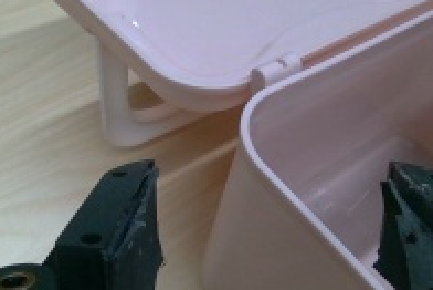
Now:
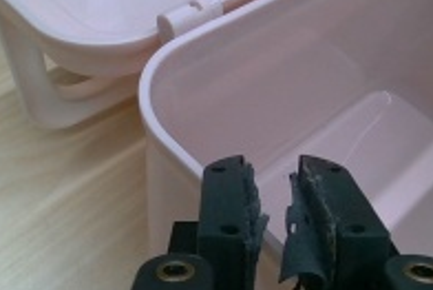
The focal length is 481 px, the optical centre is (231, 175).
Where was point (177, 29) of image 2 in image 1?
[268, 80]
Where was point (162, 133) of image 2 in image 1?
[257, 160]
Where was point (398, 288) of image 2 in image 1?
on the gripper
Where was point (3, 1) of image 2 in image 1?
[111, 39]
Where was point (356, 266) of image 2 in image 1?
on the gripper
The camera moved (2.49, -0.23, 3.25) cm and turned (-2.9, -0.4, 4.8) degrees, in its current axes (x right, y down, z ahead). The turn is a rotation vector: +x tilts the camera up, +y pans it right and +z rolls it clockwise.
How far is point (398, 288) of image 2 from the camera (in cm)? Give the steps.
In image 1: it moves with the camera, so can't triangulate
Depth ≈ 6.8 cm
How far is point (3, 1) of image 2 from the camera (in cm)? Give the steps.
In image 1: (111, 39)
Lens distortion: small
With the camera's turn undone = (111, 39) rotated by (2.9, 0.4, -4.8) degrees = (101, 23)
Parallax in x = 101 - 3 = 98 px
Pixels from centre = 101 - 231 = -130 px
Depth = (focal length * move right - pixels from centre * move ahead) / parallax = (481 * 2.49 - (-130) * 3.25) / 98 = (1197.69 - (-422.5)) / 98 = 1620.19 / 98 = 16.5 cm
